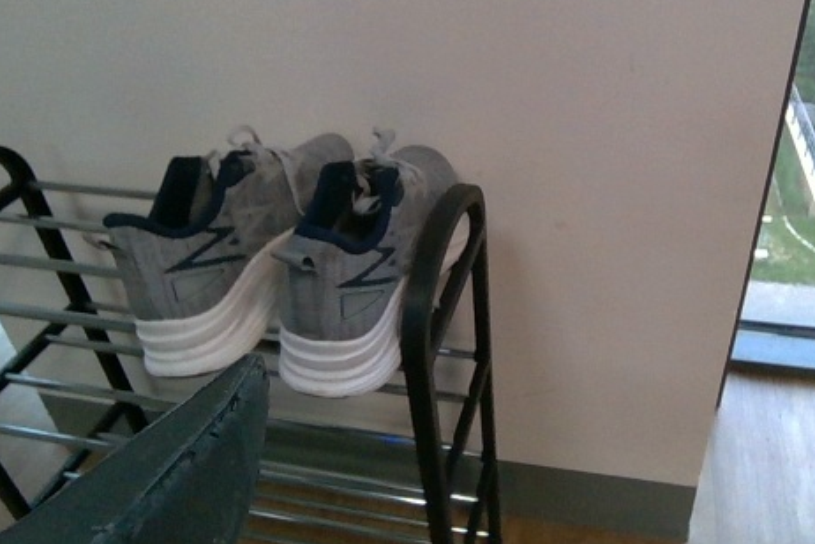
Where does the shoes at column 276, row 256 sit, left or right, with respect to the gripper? Horizontally, the shoes at column 276, row 256 is offset from the gripper to the left.
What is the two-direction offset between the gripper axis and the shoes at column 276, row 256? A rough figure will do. The alignment correction needed for the shoes at column 276, row 256 in the gripper's own frame is 14 centimetres left and 15 centimetres down.
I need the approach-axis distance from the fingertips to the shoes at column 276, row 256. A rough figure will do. Moving straight along its axis, the tool tip reaches the level of the shoes at column 276, row 256 after 26 centimetres.
